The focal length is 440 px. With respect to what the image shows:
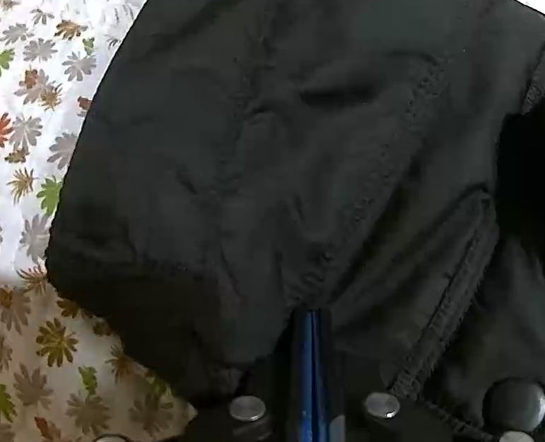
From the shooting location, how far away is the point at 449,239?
11.3cm

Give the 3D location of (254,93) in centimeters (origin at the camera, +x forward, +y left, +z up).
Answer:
(12.6, 0.6, 3.8)

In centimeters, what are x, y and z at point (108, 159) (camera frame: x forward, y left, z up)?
(11.3, 4.5, 1.7)

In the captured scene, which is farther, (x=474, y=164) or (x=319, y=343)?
(x=474, y=164)

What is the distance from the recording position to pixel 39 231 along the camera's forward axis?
12.1 centimetres

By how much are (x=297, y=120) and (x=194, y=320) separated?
63mm

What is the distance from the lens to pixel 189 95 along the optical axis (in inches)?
4.78

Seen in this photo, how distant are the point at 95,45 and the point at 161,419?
13.1 centimetres

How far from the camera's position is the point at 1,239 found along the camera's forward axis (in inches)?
4.65

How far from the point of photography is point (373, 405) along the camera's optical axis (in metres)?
0.076

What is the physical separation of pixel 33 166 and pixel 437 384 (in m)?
0.138

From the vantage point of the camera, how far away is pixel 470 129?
0.405 ft

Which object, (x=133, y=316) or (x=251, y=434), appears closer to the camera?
(x=251, y=434)

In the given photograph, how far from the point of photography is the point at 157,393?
11.7cm

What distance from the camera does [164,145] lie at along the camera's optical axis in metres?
0.116

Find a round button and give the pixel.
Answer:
[517,404]

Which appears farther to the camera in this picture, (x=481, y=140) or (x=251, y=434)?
(x=481, y=140)

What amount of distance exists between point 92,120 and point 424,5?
11.8cm
